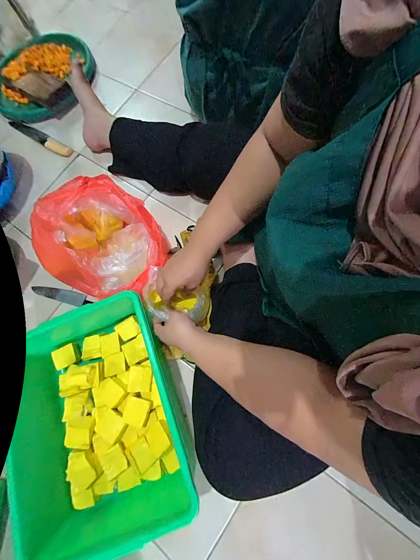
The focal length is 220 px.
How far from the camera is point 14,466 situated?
0.476 metres

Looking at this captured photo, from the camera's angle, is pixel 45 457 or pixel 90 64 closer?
pixel 45 457

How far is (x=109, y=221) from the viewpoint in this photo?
0.556 metres

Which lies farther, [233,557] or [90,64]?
[90,64]

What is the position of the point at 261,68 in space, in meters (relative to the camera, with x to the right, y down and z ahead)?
(0.102, -0.420, 0.436)

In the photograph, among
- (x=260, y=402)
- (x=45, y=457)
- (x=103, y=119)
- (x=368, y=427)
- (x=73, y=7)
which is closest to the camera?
(x=368, y=427)

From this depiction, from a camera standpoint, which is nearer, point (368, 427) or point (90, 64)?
point (368, 427)

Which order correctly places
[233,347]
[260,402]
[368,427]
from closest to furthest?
[368,427] → [260,402] → [233,347]

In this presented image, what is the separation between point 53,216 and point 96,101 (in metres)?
0.442

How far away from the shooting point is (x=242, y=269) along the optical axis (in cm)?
47.9

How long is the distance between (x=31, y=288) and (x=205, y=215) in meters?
0.543

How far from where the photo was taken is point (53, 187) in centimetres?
69.5

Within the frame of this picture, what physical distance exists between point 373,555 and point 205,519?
0.991ft

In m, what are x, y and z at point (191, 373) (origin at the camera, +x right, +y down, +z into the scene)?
(-0.042, 0.208, 0.490)

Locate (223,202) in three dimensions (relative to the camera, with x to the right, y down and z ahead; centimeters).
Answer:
(2.3, -12.8, 36.2)

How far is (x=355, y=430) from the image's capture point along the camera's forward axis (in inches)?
7.56

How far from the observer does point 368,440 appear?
181 millimetres

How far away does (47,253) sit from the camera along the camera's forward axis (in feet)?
1.651

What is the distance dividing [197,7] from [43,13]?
1.034m

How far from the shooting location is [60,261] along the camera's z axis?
0.509m

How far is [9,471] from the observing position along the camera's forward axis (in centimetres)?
47.1

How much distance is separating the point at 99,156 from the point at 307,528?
1044 mm

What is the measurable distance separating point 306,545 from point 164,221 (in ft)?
2.550
